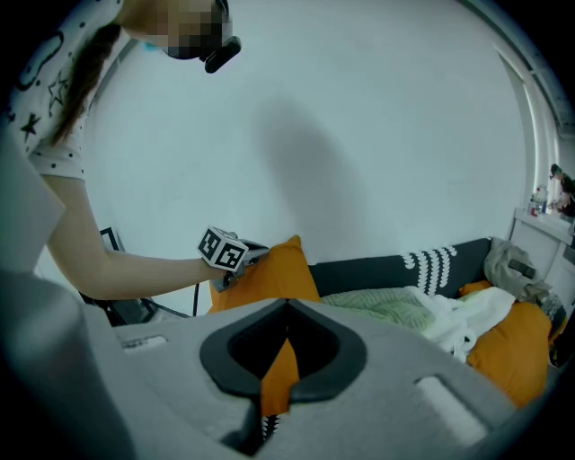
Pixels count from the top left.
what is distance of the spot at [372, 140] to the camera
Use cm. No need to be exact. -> Its depth is about 36 cm.
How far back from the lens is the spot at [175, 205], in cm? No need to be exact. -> The camera is 54 cm from the spot at [175, 205].
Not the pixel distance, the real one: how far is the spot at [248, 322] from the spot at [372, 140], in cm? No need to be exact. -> roughly 54 cm
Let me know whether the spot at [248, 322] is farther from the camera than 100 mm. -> No.
